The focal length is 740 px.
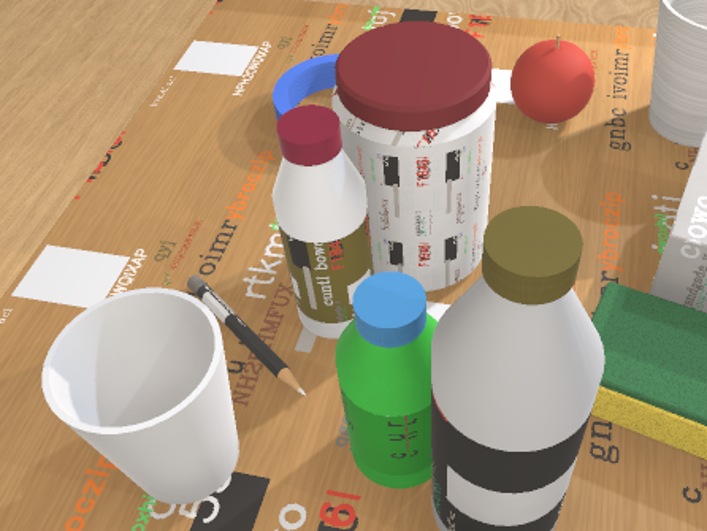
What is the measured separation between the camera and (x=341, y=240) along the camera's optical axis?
1.247 feet

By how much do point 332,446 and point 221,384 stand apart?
89 millimetres

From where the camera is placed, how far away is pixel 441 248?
0.423 m

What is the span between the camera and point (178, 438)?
1.049 feet

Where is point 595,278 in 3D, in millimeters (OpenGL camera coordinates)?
(151, -8, -453)

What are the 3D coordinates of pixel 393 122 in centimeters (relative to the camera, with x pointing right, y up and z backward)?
(2.0, 7.0, -36.3)

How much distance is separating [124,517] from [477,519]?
7.17 inches

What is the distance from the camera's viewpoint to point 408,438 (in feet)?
1.095

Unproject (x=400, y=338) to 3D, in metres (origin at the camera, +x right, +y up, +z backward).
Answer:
(0.019, -0.029, -0.295)

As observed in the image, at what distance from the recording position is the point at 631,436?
37.9cm

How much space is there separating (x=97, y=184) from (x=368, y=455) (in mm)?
313

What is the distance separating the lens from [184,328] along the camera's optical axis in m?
0.362

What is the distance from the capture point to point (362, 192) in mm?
377

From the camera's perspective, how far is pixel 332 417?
15.89 inches

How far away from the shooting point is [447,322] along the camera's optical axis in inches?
10.26
